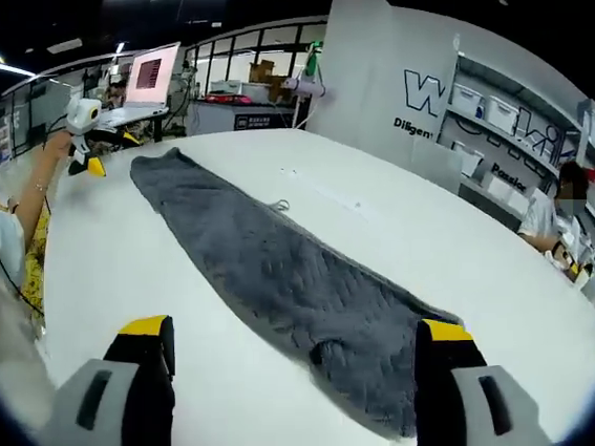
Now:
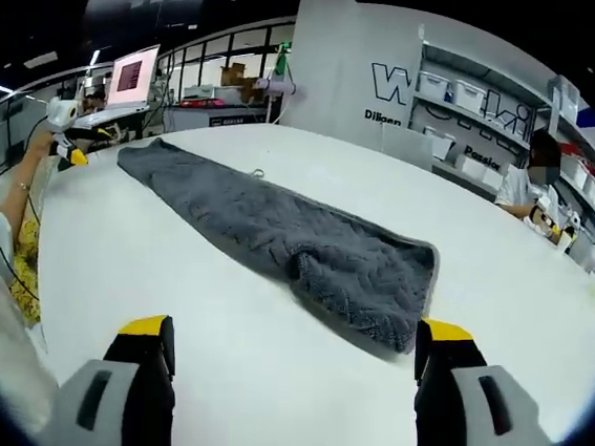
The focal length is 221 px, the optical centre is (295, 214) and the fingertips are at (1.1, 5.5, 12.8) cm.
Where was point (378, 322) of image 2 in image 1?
[391, 412]
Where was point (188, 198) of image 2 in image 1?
[204, 245]
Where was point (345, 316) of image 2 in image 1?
[361, 405]
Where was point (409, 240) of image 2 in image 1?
[437, 311]
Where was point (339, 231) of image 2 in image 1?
[368, 299]
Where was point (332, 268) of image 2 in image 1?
[355, 354]
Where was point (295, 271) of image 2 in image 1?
[317, 357]
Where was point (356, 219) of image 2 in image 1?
[387, 283]
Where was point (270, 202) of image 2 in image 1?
[295, 258]
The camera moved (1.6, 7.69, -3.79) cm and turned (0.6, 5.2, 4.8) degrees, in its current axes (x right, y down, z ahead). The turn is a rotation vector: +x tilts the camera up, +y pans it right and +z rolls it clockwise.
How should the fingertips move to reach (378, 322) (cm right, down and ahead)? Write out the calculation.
In image 1: (391, 412)
Lens distortion: too large to triangulate
Depth ≈ 16.2 cm
Right of the camera ≈ 7.0 cm
Down from the camera ≈ 9.2 cm
Offset = (right, down, depth) − fingertips = (7.0, 9.2, 16.2) − (1.1, 5.5, 12.8) = (5.9, 3.7, 3.4) cm
Would closing now pinch that exact spot? no
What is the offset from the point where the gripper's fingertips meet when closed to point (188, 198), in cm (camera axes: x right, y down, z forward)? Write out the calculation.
In image 1: (204, 245)
Lens distortion: small
Corrected for the turn = (204, 245) rotated by (-0.6, -5.2, -4.8) degrees = (183, 257)
Disparity in y = 257 − 198 = 59 px
Pixels from centre = 257 − 214 = 43 px
Depth = (focal length × move down − pixels from centre × move ahead) / disparity = (221 × 7.69 − 43 × (-3.79)) / 59 = (1699.49 − (-162.97)) / 59 = 1862.46 / 59 = 31.6 cm
Right of the camera ≈ -16.8 cm
Down from the camera ≈ -2.4 cm
Offset = (right, down, depth) − fingertips = (-16.8, -2.4, 31.6) − (1.1, 5.5, 12.8) = (-17.9, -7.9, 18.8) cm
Would closing now pinch that exact spot? no
